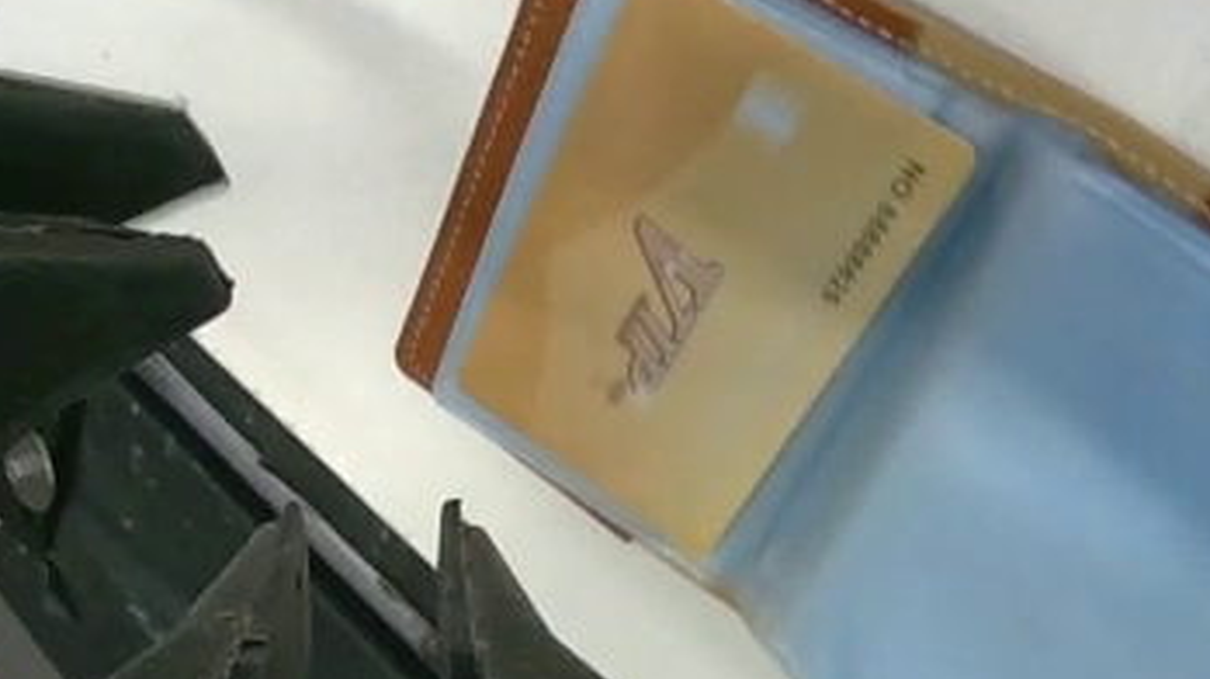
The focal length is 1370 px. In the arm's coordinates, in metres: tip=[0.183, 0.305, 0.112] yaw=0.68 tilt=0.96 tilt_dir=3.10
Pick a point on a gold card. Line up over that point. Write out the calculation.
Gold card: pixel (740, 195)
Where the gripper would land: (804, 388)
Gap right in the image: about -0.009 m
Gap up in the image: about 0.028 m
Image right, in the arm's axes = (cos(yaw), sin(yaw)) = (cos(0.68), sin(0.68)) = (0.778, 0.629)
Image up, in the arm's axes = (-sin(yaw), cos(yaw)) = (-0.629, 0.778)
Move = gap right * image right + gap up * image up = -0.009 * (0.778, 0.629) + 0.028 * (-0.629, 0.778) = (-0.025, 0.016) m
Goal = tip + move = (0.183, 0.305) + (-0.025, 0.016) = (0.158, 0.321) m
Distance to move = sqrt((-0.025)^2 + 0.016^2) = 0.030 m
Lined up before moving (within 0.02 m)? 0.030 >= 0.02, so no
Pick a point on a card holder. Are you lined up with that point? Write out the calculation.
Card holder: pixel (1086, 514)
Where the gripper would land: (804, 388)
Gap right in the image: about 0.043 m
Gap up in the image: about -0.009 m
Image right, in the arm's axes = (cos(yaw), sin(yaw)) = (cos(0.68), sin(0.68)) = (0.778, 0.629)
Image up, in the arm's axes = (-sin(yaw), cos(yaw)) = (-0.629, 0.778)
Move = gap right * image right + gap up * image up = 0.043 * (0.778, 0.629) + (-0.009) * (-0.629, 0.778) = (0.039, 0.020) m
Goal = tip + move = (0.183, 0.305) + (0.039, 0.020) = (0.222, 0.325) m
Distance to move = sqrt(0.039^2 + 0.020^2) = 0.044 m
Lined up (within 0.02 m)? 0.044 >= 0.02, so no
